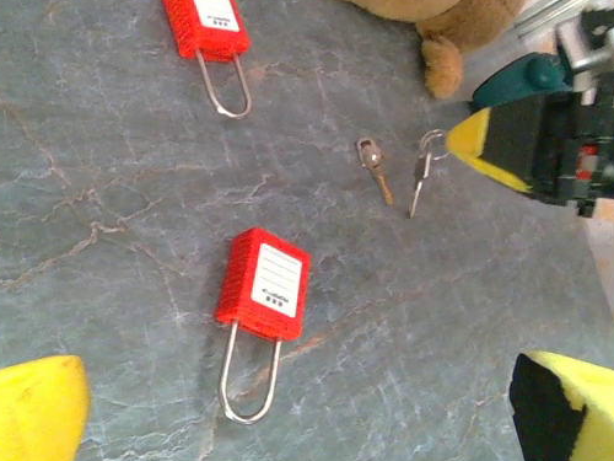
To drag a selection box from the center of the red lock near column 265, row 284 to the center of the key near column 372, row 156 in top-origin pixel coordinates, would the y displacement be negative or positive? Negative.
If a bug swapped left and right in a detector, which object would it wrongly call the left one, the red lock near column 265, row 284 or the key near column 372, row 156? The key.
If this image were shown on a transparent display and viewed from its back, is the key near column 372, row 156 to the right or left of the red lock near column 265, row 284? Left.
If a loop walks image rows from top to bottom, which of the red lock near column 265, row 284 or the key near column 372, row 156 does it hit last? The red lock.
A list sorted from nearest to farthest from the camera puts the key near column 372, row 156 before the red lock near column 265, row 284. Is that order wrong or correct? Wrong.
If I tell someone to run a cable straight from the camera to one object, which needs more cable, the key near column 372, row 156 or the red lock near column 265, row 284? The key.
